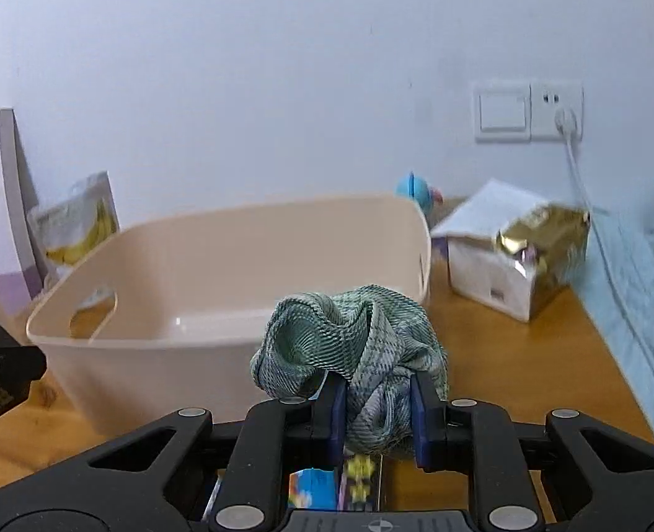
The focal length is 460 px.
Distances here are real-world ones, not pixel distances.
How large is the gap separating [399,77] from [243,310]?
390mm

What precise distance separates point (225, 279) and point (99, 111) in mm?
444

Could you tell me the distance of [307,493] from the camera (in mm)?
258

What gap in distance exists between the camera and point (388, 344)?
13.4 centimetres

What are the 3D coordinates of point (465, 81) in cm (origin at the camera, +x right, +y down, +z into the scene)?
(19.3, -26.6, 60.7)

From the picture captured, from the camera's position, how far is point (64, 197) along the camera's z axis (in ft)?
1.69

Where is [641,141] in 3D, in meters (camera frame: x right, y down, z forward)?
(0.502, -0.208, 0.603)

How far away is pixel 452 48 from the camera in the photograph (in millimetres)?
587

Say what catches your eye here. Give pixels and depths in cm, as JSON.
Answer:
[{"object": "crumpled green checked cloth", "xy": [349, 346], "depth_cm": 13.8}, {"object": "gold bag", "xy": [554, 239], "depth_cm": 40.4}]

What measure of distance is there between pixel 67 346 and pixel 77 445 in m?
0.14

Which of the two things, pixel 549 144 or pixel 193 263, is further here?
pixel 549 144

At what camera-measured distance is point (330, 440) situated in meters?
0.09

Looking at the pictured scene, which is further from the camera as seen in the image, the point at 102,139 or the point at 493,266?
the point at 102,139

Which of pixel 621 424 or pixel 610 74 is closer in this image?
pixel 621 424

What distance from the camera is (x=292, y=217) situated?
16.90 inches

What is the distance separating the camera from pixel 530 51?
0.57 m

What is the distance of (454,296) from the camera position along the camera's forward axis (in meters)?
0.46

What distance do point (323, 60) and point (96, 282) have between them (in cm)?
43.0
